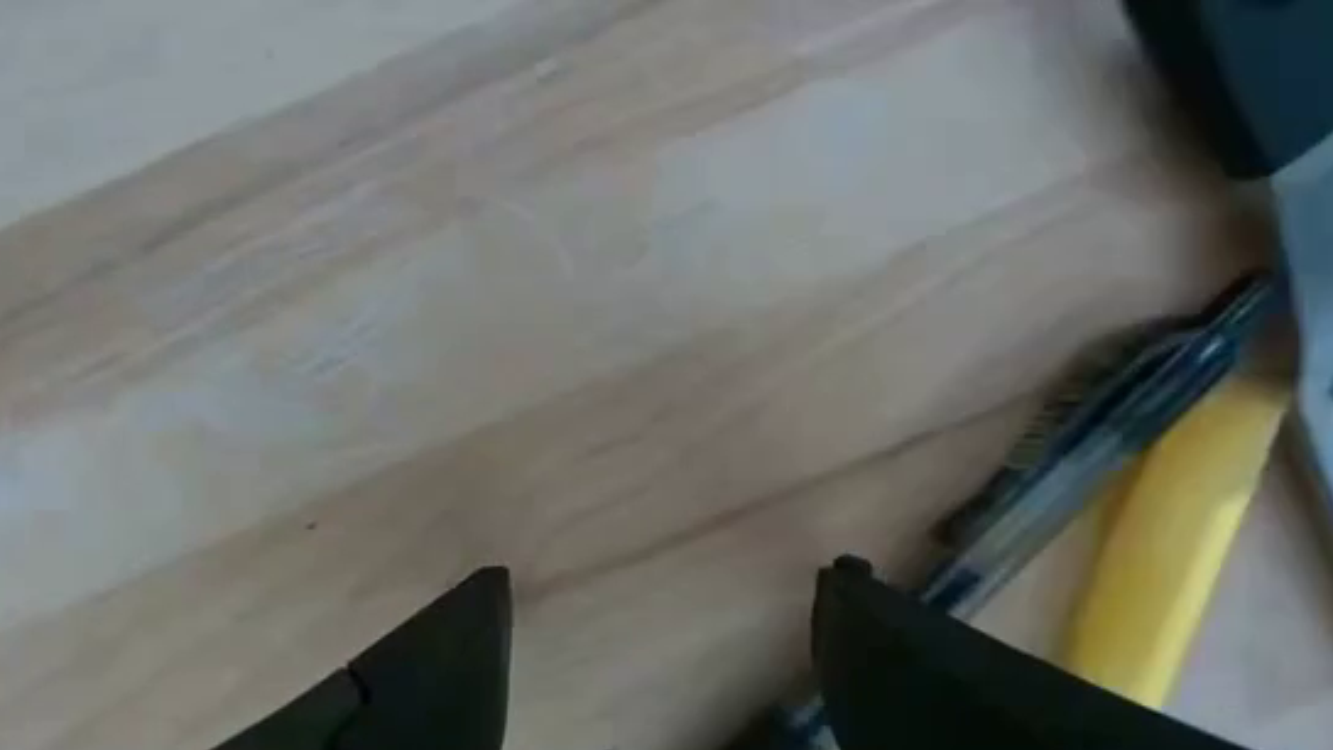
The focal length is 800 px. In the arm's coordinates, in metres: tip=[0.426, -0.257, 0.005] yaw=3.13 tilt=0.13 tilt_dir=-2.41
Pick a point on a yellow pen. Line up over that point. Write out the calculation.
Yellow pen: pixel (1174, 530)
Going straight down, the gripper lands at: (638, 555)
Gap right in the picture ≈ 0.080 m
Gap up in the picture ≈ 0.004 m
Picture right, in the arm's axes = (cos(yaw), sin(yaw)) = (cos(3.13), sin(3.13)) = (-1.000, 0.012)
Picture up, in the arm's axes = (-sin(yaw), cos(yaw)) = (-0.012, -1.000)
Move = gap right × picture right + gap up × picture up = 0.080 × (-1.000, 0.012) + 0.004 × (-0.012, -1.000) = (-0.080, -0.003) m
Goal = tip + move = (0.426, -0.257) + (-0.080, -0.003) = (0.346, -0.260) m
Distance to move = √((-0.080)² + (-0.003)²) = 0.080 m
Lined up before moving (within 0.02 m)? 0.080 ≥ 0.02, so no
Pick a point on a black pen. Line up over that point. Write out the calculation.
Black pen: pixel (1064, 454)
Going straight down, the gripper lands at: (638, 555)
Gap right in the picture ≈ 0.063 m
Gap up in the picture ≈ 0.016 m
Picture right, in the arm's axes = (cos(yaw), sin(yaw)) = (cos(3.13), sin(3.13)) = (-1.000, 0.012)
Picture up, in the arm's axes = (-sin(yaw), cos(yaw)) = (-0.012, -1.000)
Move = gap right × picture right + gap up × picture up = 0.063 × (-1.000, 0.012) + 0.016 × (-0.012, -1.000) = (-0.063, -0.015) m
Goal = tip + move = (0.426, -0.257) + (-0.063, -0.015) = (0.363, -0.272) m
Distance to move = √((-0.063)² + (-0.015)²) = 0.065 m
Lined up before moving (within 0.02 m)? 0.065 ≥ 0.02, so no
